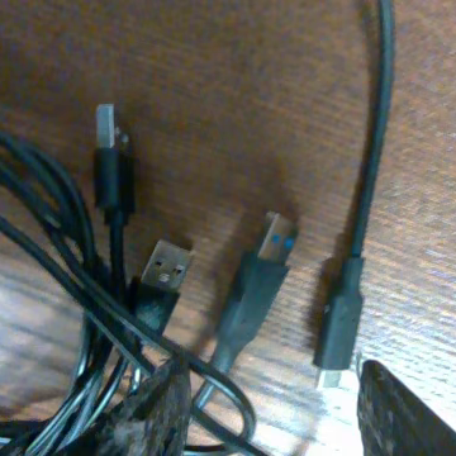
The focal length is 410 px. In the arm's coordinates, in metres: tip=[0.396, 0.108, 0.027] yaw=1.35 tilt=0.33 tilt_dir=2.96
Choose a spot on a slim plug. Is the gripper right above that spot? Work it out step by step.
Slim plug: pixel (338, 324)
Where the gripper would land: (278, 325)
Error right in the image ≈ 0.018 m
Error up in the image ≈ 0.002 m
Image right, in the arm's axes = (cos(yaw), sin(yaw)) = (cos(1.35), sin(1.35)) = (0.219, 0.976)
Image up, in the arm's axes = (-sin(yaw), cos(yaw)) = (-0.976, 0.219)
Move = error right * image right + error up * image up = 0.018 * (0.219, 0.976) + 0.002 * (-0.976, 0.219) = (0.002, 0.018) m
Goal = tip + move = (0.396, 0.108) + (0.002, 0.018) = (0.398, 0.126) m
Distance to move = sqrt(0.002^2 + 0.018^2) = 0.018 m
Lined up (within 0.02 m)? 0.018 < 0.02, so yes
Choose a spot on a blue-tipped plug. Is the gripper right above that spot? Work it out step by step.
Blue-tipped plug: pixel (262, 272)
Where the gripper would land: (278, 325)
Error right in the image ≈ -0.005 m
Error up in the image ≈ 0.019 m
Image right, in the arm's axes = (cos(yaw), sin(yaw)) = (cos(1.35), sin(1.35)) = (0.219, 0.976)
Image up, in the arm's axes = (-sin(yaw), cos(yaw)) = (-0.976, 0.219)
Move = error right * image right + error up * image up = -0.005 * (0.219, 0.976) + 0.019 * (-0.976, 0.219) = (-0.020, -0.001) m
Goal = tip + move = (0.396, 0.108) + (-0.020, -0.001) = (0.376, 0.107) m
Distance to move = sqrt((-0.020)^2 + (-0.001)^2) = 0.02002 m
Lined up (within 0.02 m)? 0.02002 >= 0.02, so no
